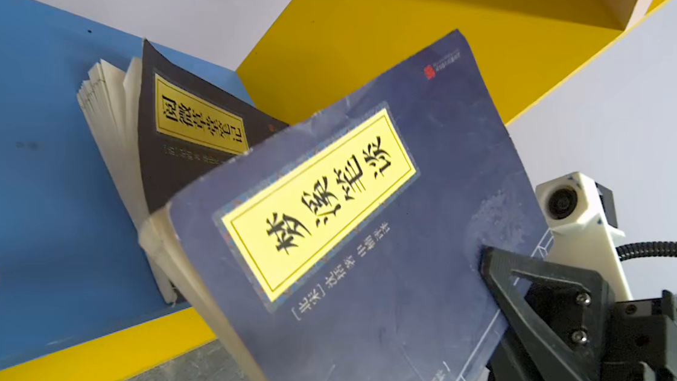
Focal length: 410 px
Seen from the camera, does the black book at (171, 125) appear closer or farther than the pale-yellow title label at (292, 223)?
Answer: farther
As seen in the frame, should the navy book at (320, 246) be carried up or down to reach the black book at (171, 125)?
Answer: up
Does the width of the pale-yellow title label fall short of 60mm? Yes or no?
Answer: yes
To bring the black book at (171, 125) to the navy book at (320, 246), is the motion to the right or to the left in the image?
Answer: right
